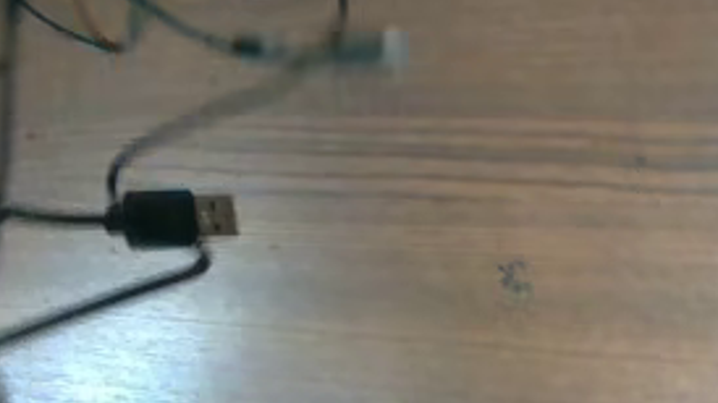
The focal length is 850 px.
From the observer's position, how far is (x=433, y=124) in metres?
0.360

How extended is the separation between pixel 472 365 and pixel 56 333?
0.799 feet

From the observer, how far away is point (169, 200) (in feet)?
1.409

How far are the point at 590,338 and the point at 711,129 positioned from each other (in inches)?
4.01

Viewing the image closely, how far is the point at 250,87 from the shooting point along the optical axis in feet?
1.286

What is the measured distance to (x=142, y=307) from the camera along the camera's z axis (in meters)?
0.457

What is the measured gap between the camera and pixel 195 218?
0.426 meters

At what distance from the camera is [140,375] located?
471mm

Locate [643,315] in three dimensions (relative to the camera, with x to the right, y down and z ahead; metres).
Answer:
(0.117, 0.047, 0.345)

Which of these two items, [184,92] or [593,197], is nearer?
[593,197]

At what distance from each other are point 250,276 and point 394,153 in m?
0.103

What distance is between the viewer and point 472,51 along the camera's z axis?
344 mm

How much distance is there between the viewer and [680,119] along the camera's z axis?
0.318 meters

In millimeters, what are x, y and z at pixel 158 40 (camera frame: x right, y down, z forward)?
(-94, -77, 405)

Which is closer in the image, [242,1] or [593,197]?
[593,197]

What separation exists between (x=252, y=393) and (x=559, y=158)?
0.204 meters

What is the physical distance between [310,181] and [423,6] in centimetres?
9.7

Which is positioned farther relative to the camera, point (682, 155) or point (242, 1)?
point (242, 1)

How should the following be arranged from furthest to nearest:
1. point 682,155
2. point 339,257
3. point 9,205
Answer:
point 9,205 > point 339,257 > point 682,155

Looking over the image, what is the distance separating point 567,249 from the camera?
351mm

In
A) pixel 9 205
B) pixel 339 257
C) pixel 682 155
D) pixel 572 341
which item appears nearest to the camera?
pixel 682 155

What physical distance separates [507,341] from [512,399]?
28 mm

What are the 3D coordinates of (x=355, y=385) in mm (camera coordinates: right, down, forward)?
(-1, 89, 415)
